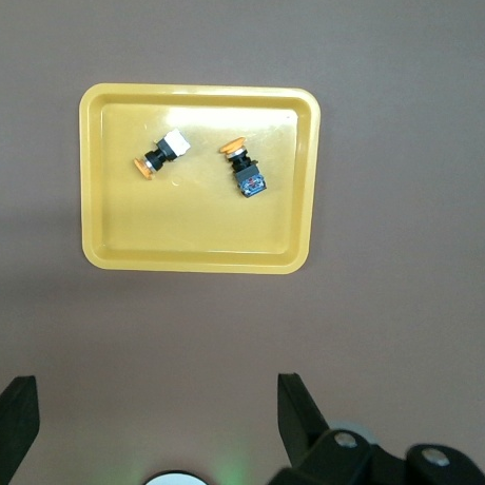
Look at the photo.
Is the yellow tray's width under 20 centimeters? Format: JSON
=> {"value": false}
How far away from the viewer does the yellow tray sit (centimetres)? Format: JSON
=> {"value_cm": 61.8}
